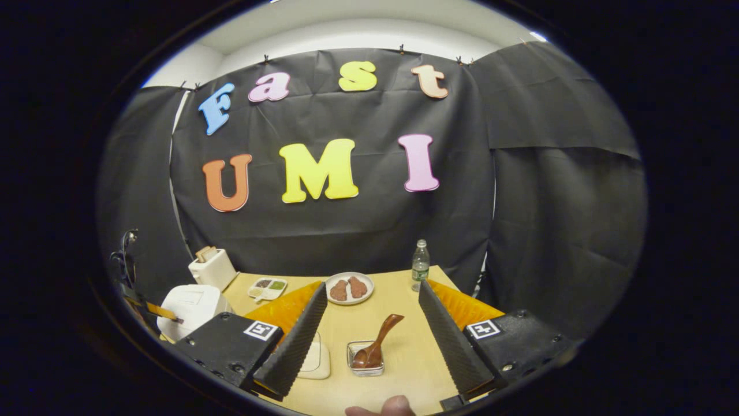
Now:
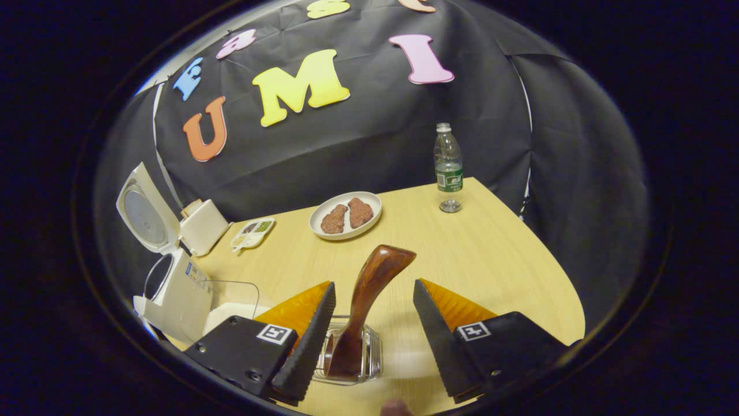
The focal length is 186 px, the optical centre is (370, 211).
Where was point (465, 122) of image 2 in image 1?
[439, 220]
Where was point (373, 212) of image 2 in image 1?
[367, 289]
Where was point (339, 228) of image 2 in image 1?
[344, 297]
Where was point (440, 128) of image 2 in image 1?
[419, 243]
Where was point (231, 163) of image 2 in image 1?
[248, 224]
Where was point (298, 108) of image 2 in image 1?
[315, 196]
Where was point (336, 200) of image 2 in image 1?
[339, 276]
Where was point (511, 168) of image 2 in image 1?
[470, 254]
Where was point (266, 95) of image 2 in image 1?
[290, 172]
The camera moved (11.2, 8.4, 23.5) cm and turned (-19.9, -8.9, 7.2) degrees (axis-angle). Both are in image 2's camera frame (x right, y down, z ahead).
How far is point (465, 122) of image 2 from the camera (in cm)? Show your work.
Same point in image 1: (439, 220)
Lens distortion: too large to triangulate
Depth ~ 53.8 cm
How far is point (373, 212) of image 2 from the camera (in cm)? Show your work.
Same point in image 1: (367, 289)
Lens distortion: too large to triangulate
Depth ~ 47.1 cm
